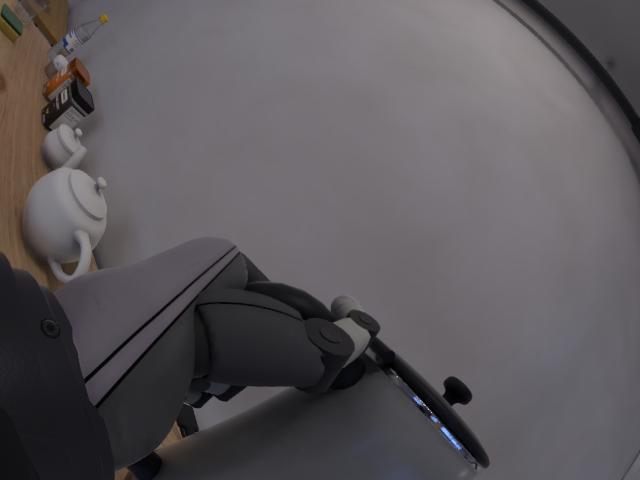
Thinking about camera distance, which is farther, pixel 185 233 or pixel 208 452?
pixel 185 233

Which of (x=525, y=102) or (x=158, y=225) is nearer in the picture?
(x=158, y=225)

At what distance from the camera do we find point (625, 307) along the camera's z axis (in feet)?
1.503

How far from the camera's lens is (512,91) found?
58.5cm

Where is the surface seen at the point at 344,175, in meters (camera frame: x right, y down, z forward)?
(0.043, -0.114, 0.493)

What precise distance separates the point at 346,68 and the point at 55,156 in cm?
63.7

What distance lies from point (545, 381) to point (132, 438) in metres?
0.691

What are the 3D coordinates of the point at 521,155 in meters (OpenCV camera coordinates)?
(0.475, -0.199, 0.532)

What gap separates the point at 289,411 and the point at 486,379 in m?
0.467

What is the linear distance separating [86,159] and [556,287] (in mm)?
1096

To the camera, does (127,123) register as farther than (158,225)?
Yes

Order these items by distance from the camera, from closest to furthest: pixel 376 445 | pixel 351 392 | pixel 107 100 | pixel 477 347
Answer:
pixel 376 445, pixel 351 392, pixel 477 347, pixel 107 100

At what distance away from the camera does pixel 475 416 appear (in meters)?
0.400

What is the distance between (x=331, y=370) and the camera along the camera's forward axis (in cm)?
8.9

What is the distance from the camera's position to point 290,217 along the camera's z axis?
47.1 cm

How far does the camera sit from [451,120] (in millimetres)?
538

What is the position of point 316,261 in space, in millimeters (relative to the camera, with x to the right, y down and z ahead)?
(-6, 35, 456)

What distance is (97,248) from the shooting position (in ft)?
1.445

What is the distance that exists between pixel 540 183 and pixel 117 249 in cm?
91.7

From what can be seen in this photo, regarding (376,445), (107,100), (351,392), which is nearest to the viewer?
(376,445)

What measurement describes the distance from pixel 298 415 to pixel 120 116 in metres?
0.713

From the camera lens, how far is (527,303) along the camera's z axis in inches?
17.83

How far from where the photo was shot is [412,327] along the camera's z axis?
1.434 feet
